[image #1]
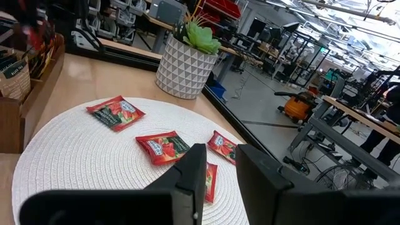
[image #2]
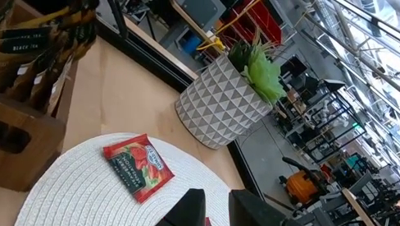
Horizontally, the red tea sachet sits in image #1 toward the left.
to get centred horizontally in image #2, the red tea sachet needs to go right.
